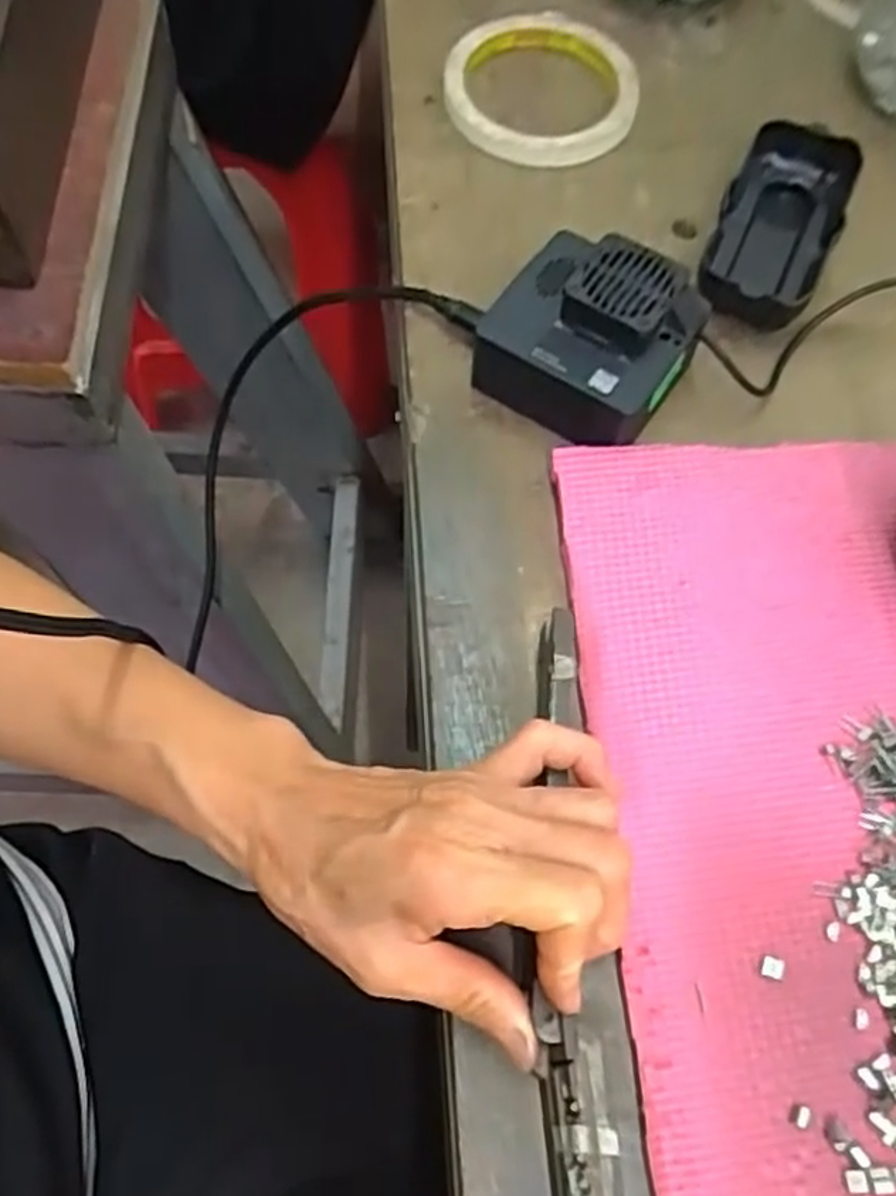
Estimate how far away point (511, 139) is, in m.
0.455
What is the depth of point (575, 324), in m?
0.366
